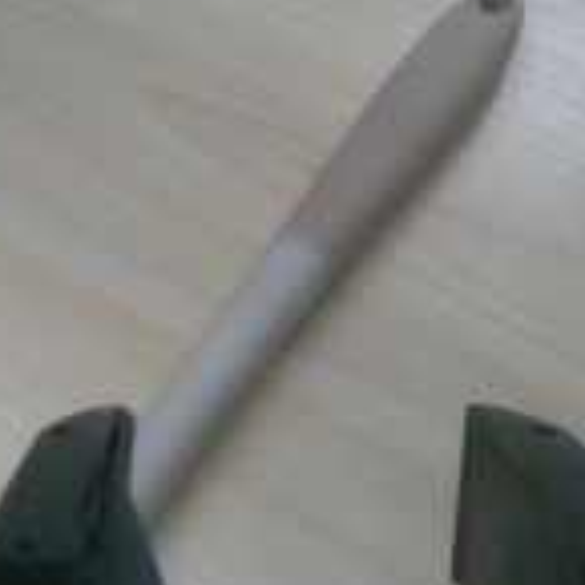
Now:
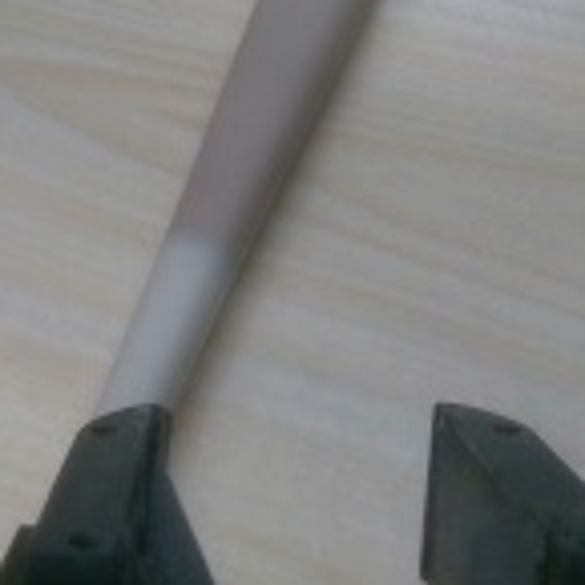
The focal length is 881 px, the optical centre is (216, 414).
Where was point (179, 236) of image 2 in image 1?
[287, 236]
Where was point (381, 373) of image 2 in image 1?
[441, 399]
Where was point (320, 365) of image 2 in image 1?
[387, 381]
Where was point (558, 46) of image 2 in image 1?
out of view
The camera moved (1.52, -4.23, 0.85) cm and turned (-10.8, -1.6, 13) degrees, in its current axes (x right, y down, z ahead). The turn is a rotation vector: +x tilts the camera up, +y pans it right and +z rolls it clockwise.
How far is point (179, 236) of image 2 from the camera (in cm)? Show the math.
Match in image 1: (287, 236)
Lens distortion: small
Without the rotation = (287, 236) rotated by (10.8, 1.6, -13) degrees = (253, 40)
Disparity in y = 40 − 236 = -196 px
Pixels from centre = 40 − 414 = -374 px
Depth = (focal length × move down − pixels from centre × move ahead) / disparity = (881 × (-4.23) − (-374) × 0.85) / (-196) = (-3726.63 − (-317.9)) / (-196) = -3408.73 / (-196) = 17.4 cm
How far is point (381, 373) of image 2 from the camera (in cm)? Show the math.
Match in image 1: (441, 399)
Lens distortion: small
Without the rotation = (441, 399) rotated by (10.8, 1.6, -13) degrees = (445, 176)
Disparity in y = 176 − 373 = -197 px
Pixels from centre = 176 − 414 = -238 px
Depth = (focal length × move down − pixels from centre × move ahead) / disparity = (881 × (-4.23) − (-238) × 0.85) / (-197) = (-3726.63 − (-202.3)) / (-197) = -3524.33 / (-197) = 17.9 cm
